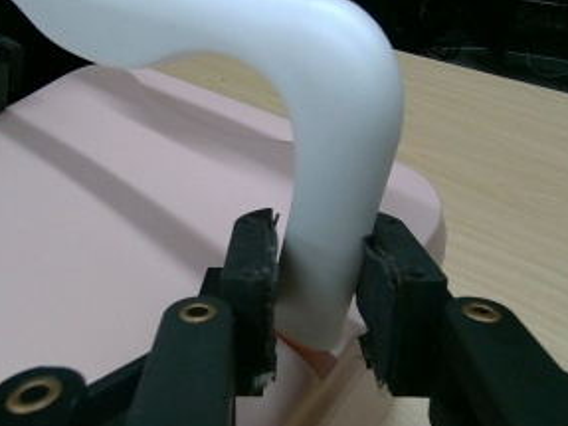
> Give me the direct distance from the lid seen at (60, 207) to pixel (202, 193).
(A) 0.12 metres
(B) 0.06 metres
(B) 0.06 metres
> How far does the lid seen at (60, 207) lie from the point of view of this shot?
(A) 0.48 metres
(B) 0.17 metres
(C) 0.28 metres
(B) 0.17 metres
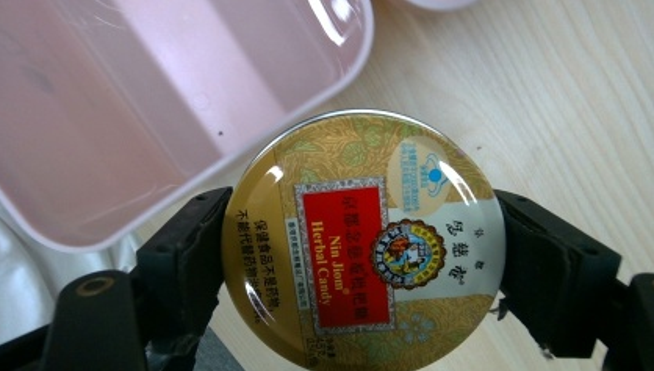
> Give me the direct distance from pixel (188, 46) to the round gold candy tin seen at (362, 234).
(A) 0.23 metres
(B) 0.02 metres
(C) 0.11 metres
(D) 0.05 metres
(A) 0.23 metres
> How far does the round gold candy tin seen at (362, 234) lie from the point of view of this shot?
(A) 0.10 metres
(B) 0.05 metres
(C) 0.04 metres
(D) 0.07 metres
(D) 0.07 metres
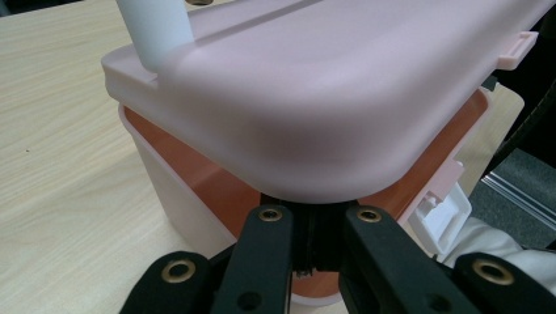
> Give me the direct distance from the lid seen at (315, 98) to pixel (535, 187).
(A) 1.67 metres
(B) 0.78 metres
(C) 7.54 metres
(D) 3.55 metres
(A) 1.67 metres
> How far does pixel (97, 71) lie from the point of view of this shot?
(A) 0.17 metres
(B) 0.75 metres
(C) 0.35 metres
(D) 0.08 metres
(C) 0.35 metres
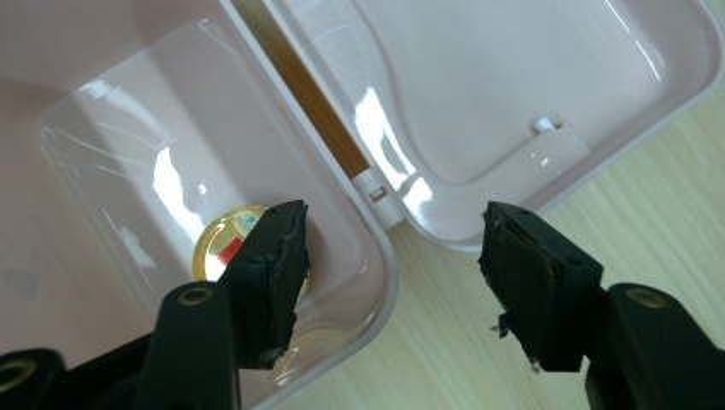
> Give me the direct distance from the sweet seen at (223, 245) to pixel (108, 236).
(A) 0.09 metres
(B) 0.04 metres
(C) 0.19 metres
(A) 0.09 metres
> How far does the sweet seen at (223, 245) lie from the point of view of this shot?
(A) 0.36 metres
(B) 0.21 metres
(B) 0.21 metres
